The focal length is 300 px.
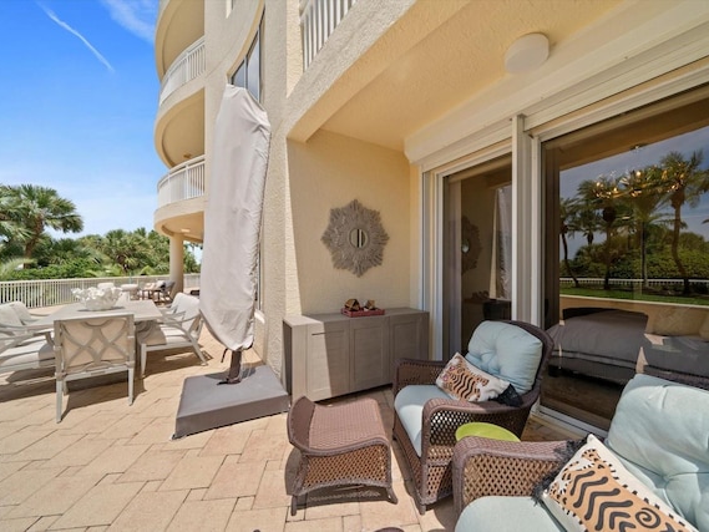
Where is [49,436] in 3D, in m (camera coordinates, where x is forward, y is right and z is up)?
(2.75, -2.66, -1.50)

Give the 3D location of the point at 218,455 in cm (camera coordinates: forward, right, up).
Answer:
(240, -106, -149)

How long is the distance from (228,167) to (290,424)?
7.61 feet

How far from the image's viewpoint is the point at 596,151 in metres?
2.49

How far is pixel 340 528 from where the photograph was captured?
169 cm

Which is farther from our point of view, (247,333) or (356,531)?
(247,333)

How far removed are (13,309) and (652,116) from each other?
740 centimetres

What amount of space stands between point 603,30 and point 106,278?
1697 cm

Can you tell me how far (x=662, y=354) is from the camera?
7.07ft

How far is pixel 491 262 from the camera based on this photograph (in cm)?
347

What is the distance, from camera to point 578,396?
260 cm

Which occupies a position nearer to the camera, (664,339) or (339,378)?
(664,339)

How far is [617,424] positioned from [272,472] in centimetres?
214

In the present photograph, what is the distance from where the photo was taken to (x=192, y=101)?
8.14m

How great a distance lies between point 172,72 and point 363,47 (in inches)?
373

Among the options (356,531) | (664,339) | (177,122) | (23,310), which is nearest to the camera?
(356,531)

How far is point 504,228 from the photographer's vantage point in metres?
3.18

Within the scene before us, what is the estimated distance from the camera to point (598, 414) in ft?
7.87

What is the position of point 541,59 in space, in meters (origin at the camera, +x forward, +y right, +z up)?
(2.21, 1.45, 1.59)

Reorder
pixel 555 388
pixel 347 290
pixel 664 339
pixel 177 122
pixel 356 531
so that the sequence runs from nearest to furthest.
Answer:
pixel 356 531 < pixel 664 339 < pixel 555 388 < pixel 347 290 < pixel 177 122

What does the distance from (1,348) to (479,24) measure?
17.6ft

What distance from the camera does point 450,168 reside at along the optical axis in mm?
3693

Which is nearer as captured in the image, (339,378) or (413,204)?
(339,378)
